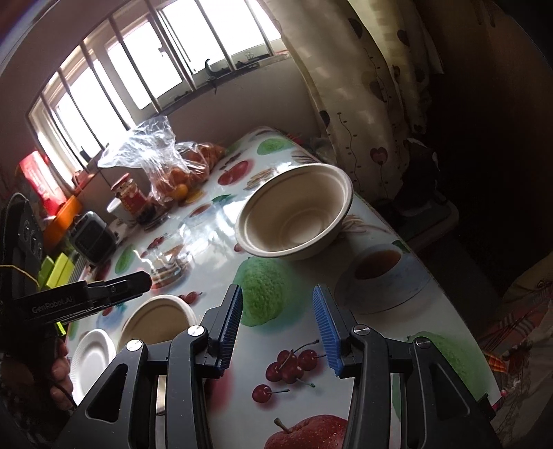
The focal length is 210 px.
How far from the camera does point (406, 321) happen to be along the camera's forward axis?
5.52 inches

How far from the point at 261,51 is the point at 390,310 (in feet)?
2.539

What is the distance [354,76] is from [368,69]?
3.6cm

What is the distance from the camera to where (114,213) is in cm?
47.5

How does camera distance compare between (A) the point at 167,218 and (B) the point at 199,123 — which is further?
(B) the point at 199,123

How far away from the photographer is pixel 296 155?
386mm

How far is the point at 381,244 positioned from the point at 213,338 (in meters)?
0.183

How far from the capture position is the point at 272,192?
0.866 feet

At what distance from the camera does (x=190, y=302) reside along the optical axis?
0.822ft

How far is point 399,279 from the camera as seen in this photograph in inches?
6.51

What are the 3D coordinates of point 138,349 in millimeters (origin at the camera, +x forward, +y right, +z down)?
(61, -53, 44)

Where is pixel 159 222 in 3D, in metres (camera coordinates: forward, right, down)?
(0.447, -0.274, -0.028)

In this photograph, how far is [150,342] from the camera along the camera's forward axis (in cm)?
20.0

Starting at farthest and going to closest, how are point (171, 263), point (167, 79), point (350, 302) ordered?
point (167, 79)
point (171, 263)
point (350, 302)

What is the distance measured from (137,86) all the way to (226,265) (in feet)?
2.525

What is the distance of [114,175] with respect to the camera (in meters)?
0.631

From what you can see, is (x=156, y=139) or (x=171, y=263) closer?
(x=171, y=263)

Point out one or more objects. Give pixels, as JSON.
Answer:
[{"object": "plate", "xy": [92, 355]}]
